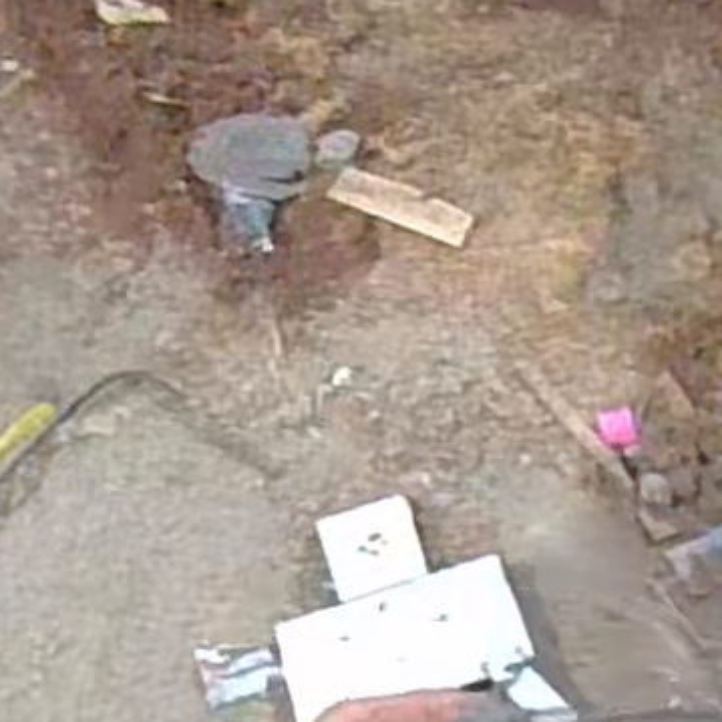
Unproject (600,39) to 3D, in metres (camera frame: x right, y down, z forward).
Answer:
(0.176, -0.236, 0.978)

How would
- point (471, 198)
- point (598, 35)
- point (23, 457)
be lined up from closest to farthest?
1. point (23, 457)
2. point (471, 198)
3. point (598, 35)

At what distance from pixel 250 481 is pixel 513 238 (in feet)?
0.782

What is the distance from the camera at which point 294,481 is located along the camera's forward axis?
2.534ft

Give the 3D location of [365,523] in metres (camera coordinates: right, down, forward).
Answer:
(0.002, 0.089, 0.743)

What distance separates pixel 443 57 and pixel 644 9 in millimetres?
165

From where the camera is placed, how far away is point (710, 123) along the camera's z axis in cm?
92.5

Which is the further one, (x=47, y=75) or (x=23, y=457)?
(x=47, y=75)

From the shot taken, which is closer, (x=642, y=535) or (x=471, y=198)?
(x=642, y=535)

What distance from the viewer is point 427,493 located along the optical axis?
77.4cm

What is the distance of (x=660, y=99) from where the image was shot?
37.09 inches

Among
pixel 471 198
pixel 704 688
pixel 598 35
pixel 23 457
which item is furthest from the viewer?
pixel 598 35

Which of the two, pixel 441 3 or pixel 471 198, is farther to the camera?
pixel 441 3

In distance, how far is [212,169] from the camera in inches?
35.07

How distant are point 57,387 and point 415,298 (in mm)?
222

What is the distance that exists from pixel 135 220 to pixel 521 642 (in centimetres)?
37.1

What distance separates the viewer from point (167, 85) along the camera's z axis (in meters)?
0.924

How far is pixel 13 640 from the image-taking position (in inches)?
28.30

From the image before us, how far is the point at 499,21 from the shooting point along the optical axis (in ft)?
3.225

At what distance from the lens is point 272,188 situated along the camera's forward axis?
88.2 cm

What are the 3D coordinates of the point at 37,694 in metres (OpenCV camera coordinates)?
(-0.164, 0.170, 0.704)

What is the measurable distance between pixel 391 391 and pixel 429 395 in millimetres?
23

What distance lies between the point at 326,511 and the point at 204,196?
0.242 metres
